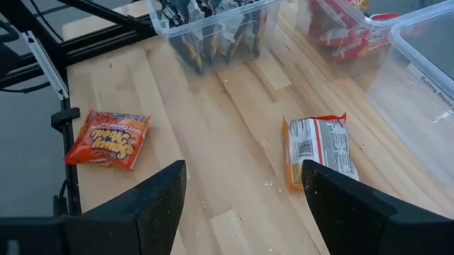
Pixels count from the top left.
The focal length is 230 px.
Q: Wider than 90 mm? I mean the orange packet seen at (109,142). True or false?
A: true
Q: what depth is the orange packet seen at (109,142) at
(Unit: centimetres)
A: 41.1
